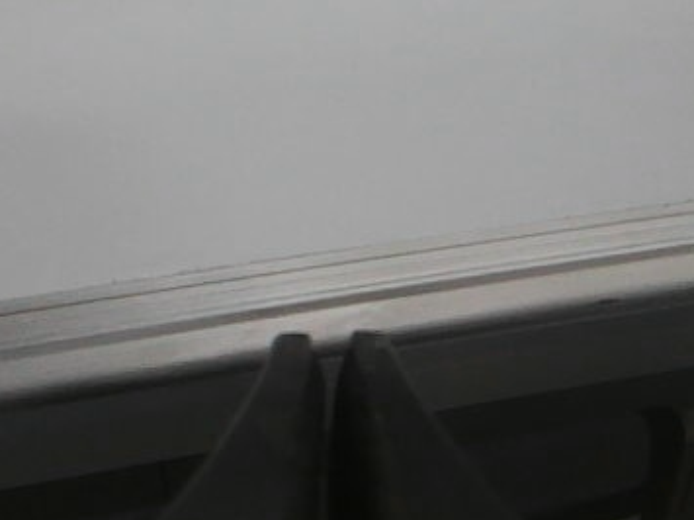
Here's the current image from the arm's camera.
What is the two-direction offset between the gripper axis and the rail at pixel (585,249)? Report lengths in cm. right by 5.6; down by 2.4
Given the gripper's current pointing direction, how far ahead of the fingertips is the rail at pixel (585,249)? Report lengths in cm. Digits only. 8.6
